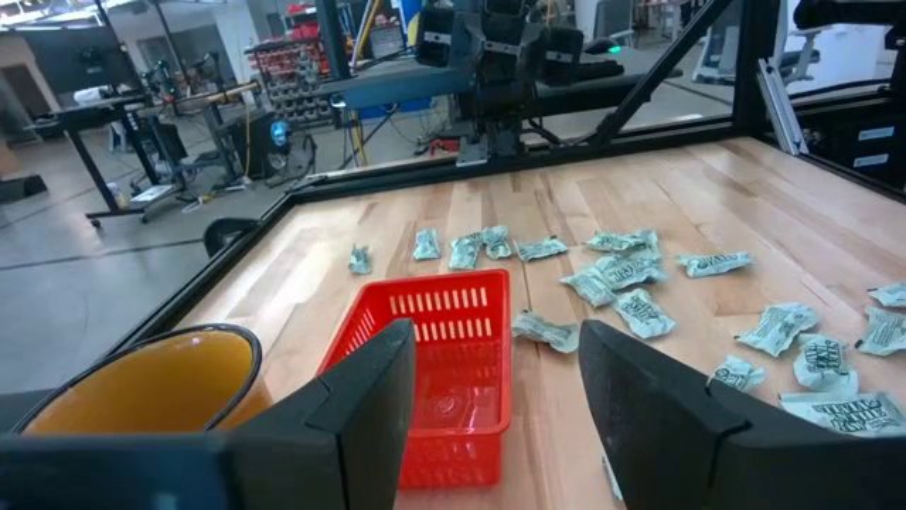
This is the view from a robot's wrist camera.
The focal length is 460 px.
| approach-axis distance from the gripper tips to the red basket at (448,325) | 16.8 cm |
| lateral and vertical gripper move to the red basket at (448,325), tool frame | Left by 1.7 cm, then down by 8.6 cm |
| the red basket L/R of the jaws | Left |
